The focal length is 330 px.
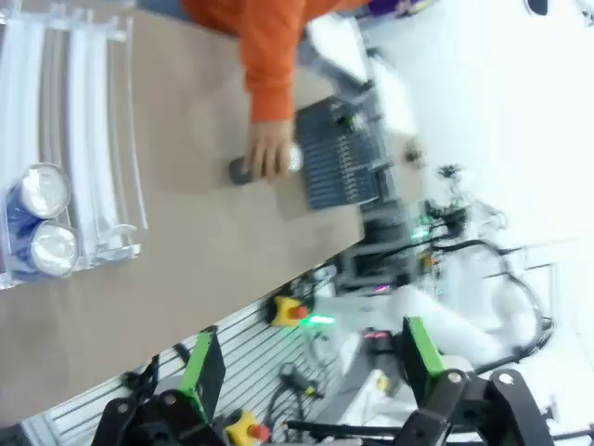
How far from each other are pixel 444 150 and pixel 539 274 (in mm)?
2105

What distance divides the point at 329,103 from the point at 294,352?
0.747 m

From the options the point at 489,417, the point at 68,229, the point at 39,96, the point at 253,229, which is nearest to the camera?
the point at 489,417

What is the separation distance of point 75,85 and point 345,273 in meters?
2.991

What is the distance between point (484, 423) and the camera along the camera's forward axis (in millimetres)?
88

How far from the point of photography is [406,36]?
13.177 ft

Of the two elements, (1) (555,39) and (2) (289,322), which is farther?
(1) (555,39)

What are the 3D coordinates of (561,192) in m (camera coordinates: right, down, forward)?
(3.204, -0.586, 3.284)

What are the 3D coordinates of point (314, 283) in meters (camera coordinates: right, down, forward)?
(0.037, 0.149, 1.132)

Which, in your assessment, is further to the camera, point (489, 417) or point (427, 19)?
point (427, 19)

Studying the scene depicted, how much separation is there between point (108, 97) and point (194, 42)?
0.848 feet

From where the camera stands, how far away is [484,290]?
2.716 meters

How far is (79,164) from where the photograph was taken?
0.383 metres

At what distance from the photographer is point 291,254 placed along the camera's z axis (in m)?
0.822

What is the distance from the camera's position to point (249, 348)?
0.849 m

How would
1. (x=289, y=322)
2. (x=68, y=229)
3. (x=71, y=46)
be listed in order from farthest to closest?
(x=289, y=322) → (x=71, y=46) → (x=68, y=229)

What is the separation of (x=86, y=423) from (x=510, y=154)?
4577 millimetres

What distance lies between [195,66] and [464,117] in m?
4.200

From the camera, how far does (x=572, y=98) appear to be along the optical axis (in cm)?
291.8

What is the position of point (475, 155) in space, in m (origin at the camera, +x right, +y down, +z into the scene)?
(2.241, -1.096, 3.882)

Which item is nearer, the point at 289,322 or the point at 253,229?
the point at 253,229

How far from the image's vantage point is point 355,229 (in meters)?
1.190

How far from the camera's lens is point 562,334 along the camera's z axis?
3390mm
